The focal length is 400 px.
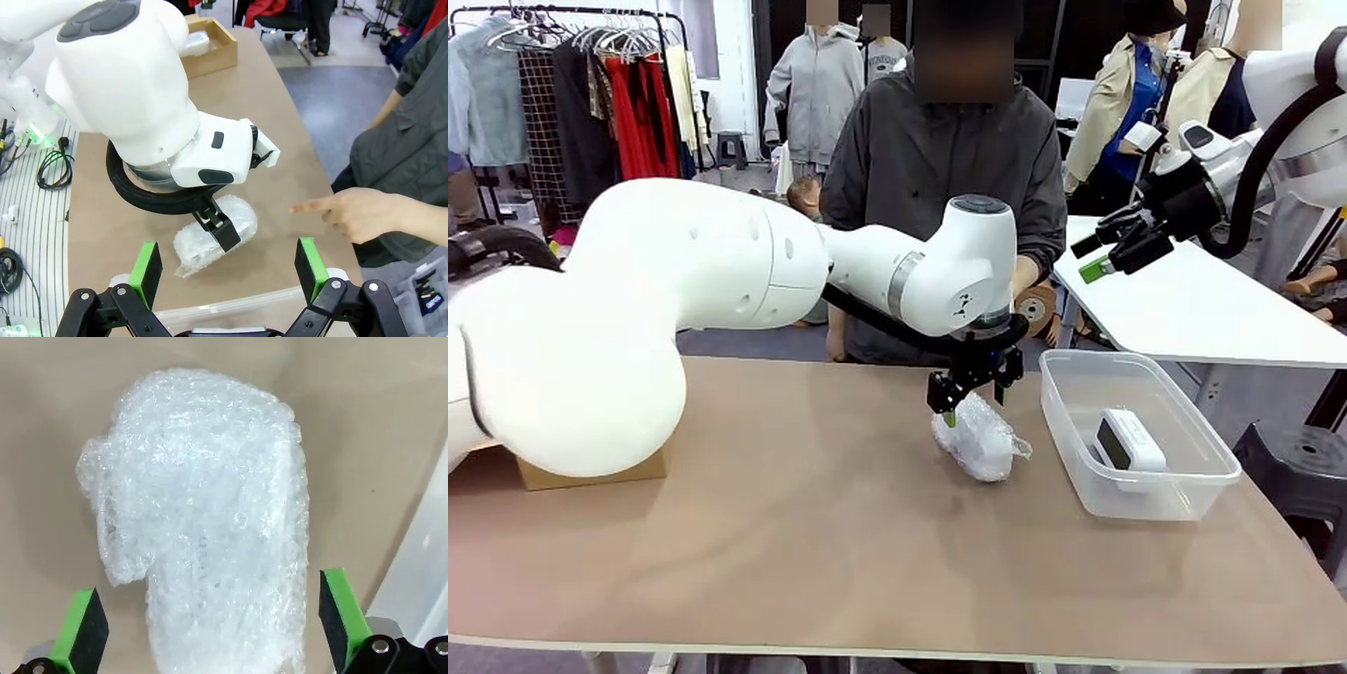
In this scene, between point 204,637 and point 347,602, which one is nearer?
point 347,602

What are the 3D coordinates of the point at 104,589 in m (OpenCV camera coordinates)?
(-0.071, 0.051, 0.227)

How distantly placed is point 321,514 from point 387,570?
7.7 cm

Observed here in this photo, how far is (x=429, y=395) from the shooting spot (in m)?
0.229

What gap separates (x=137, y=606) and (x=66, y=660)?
0.135 m

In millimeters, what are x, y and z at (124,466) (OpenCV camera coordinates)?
(-34, -13, 135)

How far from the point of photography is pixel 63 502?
0.669 ft

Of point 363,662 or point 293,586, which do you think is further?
point 293,586

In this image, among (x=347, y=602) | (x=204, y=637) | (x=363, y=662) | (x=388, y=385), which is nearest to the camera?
(x=363, y=662)

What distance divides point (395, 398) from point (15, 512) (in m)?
0.235

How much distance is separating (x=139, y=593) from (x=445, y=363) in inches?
9.71

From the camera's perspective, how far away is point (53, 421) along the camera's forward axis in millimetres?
188

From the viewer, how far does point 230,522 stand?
0.461 feet

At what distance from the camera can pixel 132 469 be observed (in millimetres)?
133

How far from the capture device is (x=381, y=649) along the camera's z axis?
96 millimetres

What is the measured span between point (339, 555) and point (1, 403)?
223 mm

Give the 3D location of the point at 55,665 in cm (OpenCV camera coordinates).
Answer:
(-4.6, 4.6, 9.8)

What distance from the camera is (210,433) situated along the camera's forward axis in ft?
0.424

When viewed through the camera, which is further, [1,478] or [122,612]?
[122,612]

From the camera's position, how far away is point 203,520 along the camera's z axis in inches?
5.44

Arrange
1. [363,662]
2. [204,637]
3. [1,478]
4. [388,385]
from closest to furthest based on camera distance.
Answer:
1. [363,662]
2. [204,637]
3. [1,478]
4. [388,385]

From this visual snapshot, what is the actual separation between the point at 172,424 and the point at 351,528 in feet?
0.534

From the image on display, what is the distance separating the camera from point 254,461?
0.135m
